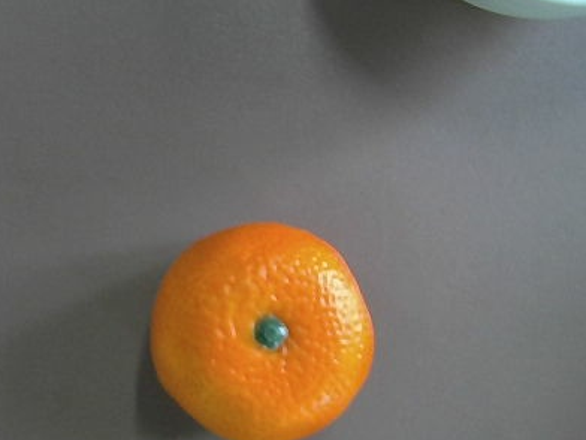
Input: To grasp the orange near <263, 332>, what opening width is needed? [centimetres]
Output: Approximately 6.7 cm.
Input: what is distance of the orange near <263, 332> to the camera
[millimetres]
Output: Approximately 199 mm.
